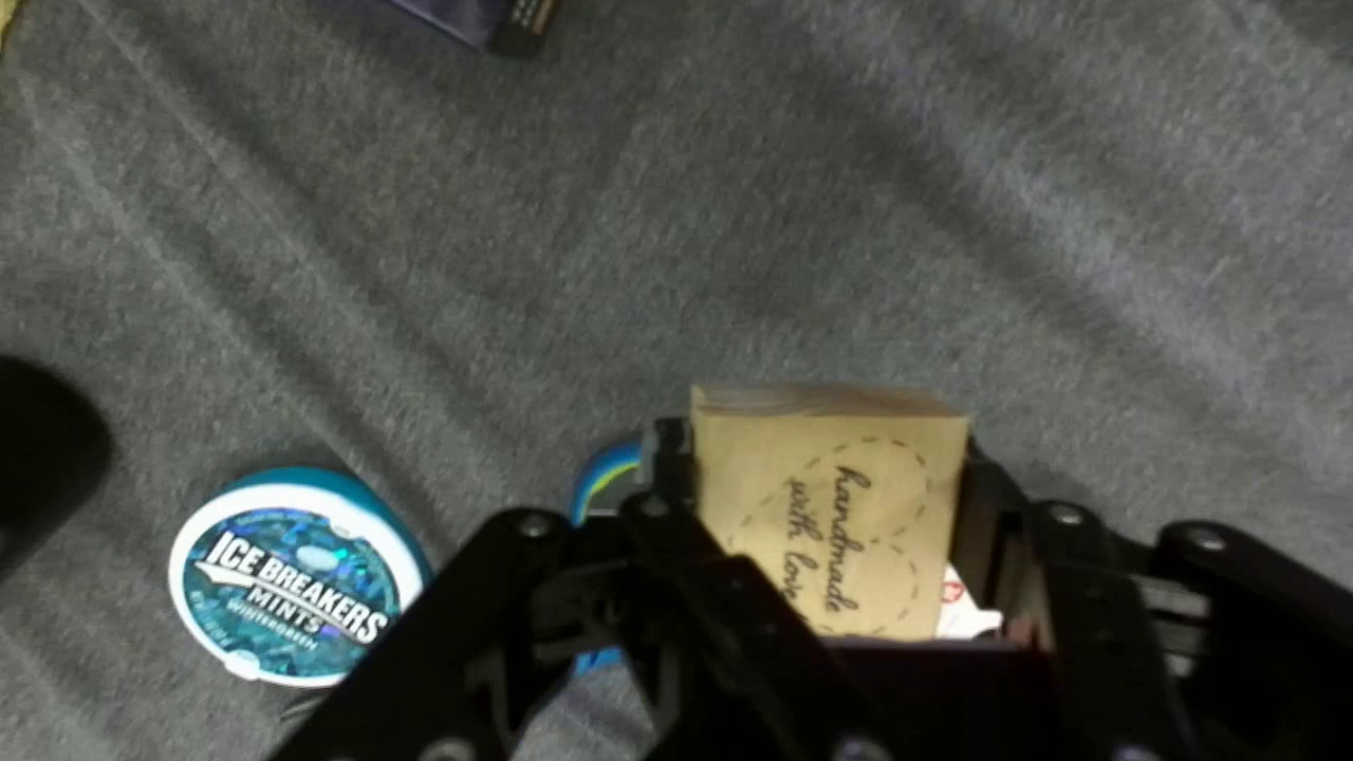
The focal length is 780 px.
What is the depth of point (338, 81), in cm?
20.2
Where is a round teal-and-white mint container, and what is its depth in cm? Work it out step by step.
Position in the image: (302, 591)
Opposite edges: (213, 655), (370, 491)
Span in pixels = √((370 − 213)² + (655 − 491)²) = 227 px
Real span ≈ 7.6 cm
Depth = focal length × real span / span in pixels = 780 × 7.6 / 227 = 26.1 cm
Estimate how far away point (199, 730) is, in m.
0.282
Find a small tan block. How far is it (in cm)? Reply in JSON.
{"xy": [834, 527], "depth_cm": 14.3}
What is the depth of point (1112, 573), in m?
0.102
